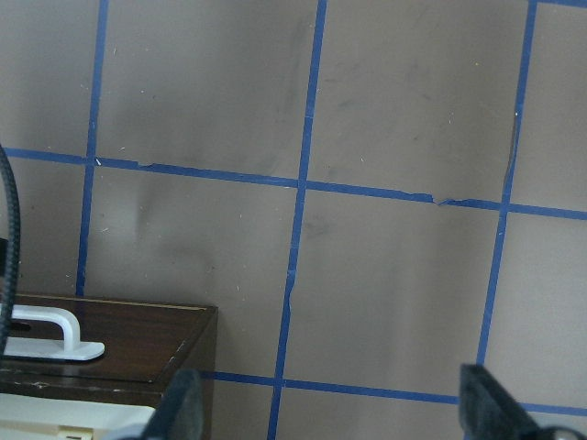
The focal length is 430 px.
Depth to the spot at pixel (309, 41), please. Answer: Estimated at 18.8 inches.
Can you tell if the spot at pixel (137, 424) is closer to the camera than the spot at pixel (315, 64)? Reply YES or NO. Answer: YES
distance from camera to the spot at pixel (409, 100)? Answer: About 19.1 inches.
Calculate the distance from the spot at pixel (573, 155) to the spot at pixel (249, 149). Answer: 14.8 inches or so.
